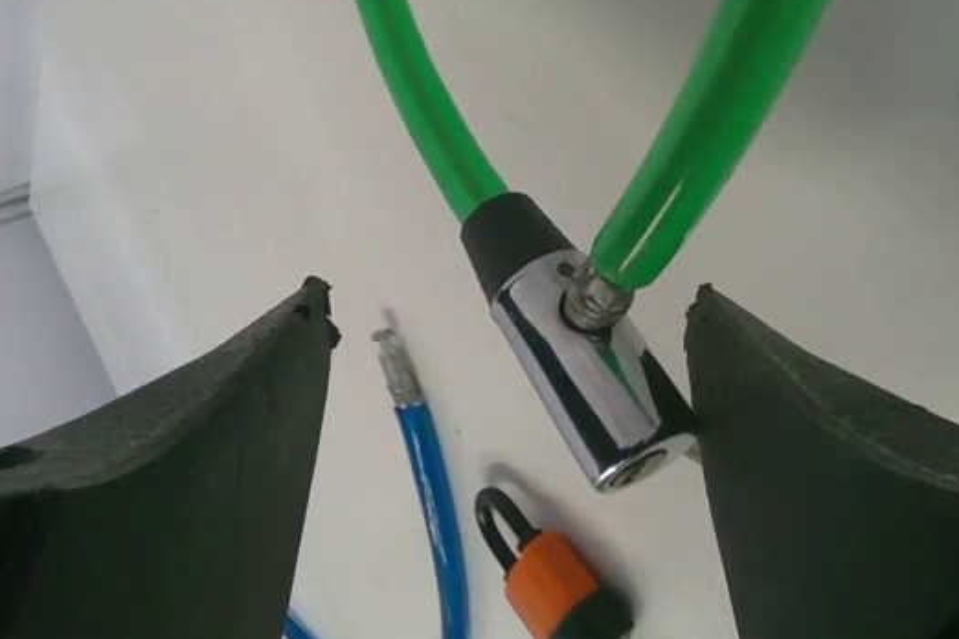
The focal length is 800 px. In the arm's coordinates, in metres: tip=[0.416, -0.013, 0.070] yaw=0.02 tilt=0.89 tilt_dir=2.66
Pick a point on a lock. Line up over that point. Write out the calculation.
Lock: pixel (574, 612)
Going straight down, the gripper lands at: (702, 196)
Error right in the image ≈ -0.014 m
Error up in the image ≈ -0.153 m
Image right, in the arm's axes = (cos(yaw), sin(yaw)) = (cos(0.02), sin(0.02)) = (1.000, 0.020)
Image up, in the arm's axes = (-sin(yaw), cos(yaw)) = (-0.020, 1.000)
Move = error right · image right + error up · image up = -0.014 · (1.000, 0.020) + (-0.153) · (-0.020, 1.000) = (-0.011, -0.153) m
Goal = tip + move = (0.416, -0.013) + (-0.011, -0.153) = (0.405, -0.166) m
Length of the move = √((-0.011)² + (-0.153)²) = 0.153 m
Lined up before the move (within 0.02 m)? 0.153 ≥ 0.02, so no
